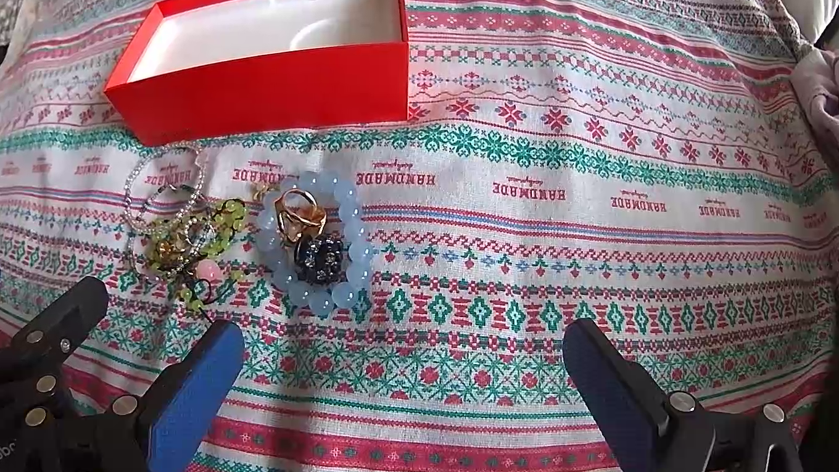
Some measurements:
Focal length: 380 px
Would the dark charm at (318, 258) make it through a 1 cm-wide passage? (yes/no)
No
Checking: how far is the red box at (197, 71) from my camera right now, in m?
0.163 m
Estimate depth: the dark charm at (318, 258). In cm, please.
17.3 cm
